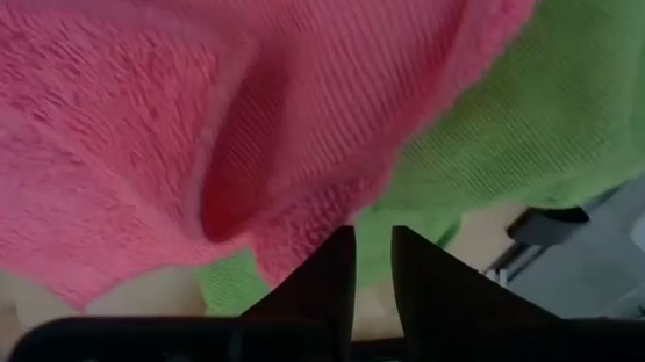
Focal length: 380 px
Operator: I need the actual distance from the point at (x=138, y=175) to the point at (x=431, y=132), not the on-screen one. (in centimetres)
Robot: 8.6 centimetres
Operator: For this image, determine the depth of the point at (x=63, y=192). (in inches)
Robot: 5.6 inches
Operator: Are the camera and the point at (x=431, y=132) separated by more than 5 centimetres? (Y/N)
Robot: Y
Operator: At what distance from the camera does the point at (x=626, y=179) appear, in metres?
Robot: 0.154 metres
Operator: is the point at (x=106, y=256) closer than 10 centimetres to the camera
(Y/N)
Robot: N
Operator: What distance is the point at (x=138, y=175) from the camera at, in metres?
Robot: 0.109 metres
